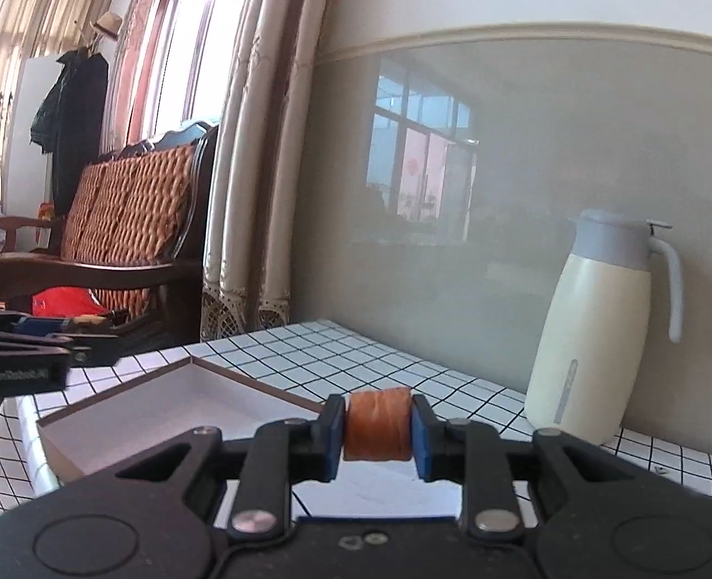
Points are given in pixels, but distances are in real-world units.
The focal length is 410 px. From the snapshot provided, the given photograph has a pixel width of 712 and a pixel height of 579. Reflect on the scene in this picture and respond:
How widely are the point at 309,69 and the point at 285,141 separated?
0.523 feet

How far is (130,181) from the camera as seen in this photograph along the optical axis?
1254 millimetres

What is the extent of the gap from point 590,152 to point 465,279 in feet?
0.917

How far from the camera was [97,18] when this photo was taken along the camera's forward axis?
2.441 m

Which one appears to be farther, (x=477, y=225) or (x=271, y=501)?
(x=477, y=225)

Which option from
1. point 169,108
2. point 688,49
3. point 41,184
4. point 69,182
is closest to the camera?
point 688,49

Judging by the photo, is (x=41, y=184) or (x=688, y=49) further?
(x=41, y=184)

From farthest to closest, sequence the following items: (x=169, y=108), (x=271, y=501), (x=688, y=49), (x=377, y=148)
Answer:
(x=169, y=108)
(x=377, y=148)
(x=688, y=49)
(x=271, y=501)

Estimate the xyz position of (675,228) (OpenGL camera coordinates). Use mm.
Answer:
(417, 87, -419)

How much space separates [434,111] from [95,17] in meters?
3.626

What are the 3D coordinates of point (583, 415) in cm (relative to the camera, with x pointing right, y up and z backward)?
(26.1, -14.3, -40.7)

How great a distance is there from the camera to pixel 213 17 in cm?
136.0

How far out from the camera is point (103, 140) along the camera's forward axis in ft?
6.053

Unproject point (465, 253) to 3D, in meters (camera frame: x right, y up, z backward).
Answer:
(0.172, 0.057, -0.634)

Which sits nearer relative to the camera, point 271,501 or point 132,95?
point 271,501

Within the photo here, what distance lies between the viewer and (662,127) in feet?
1.357

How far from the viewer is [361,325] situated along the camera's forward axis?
2.569 feet

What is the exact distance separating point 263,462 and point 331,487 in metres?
0.288

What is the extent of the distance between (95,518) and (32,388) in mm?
136

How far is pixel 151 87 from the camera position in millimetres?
1768

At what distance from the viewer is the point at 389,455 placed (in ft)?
0.385

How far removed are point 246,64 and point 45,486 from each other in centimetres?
80.5

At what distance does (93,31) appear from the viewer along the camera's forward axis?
182.5cm
